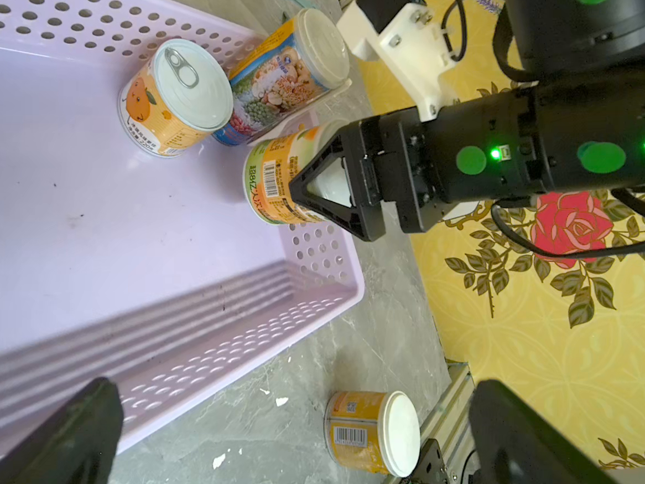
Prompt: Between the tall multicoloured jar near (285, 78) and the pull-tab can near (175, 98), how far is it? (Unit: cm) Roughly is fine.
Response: about 9 cm

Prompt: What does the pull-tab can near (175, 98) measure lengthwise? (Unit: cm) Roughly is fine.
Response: about 10 cm

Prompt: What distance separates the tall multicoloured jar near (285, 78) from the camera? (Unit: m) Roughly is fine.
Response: about 0.32 m

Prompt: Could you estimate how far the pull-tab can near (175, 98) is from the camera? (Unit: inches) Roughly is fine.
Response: about 11 in

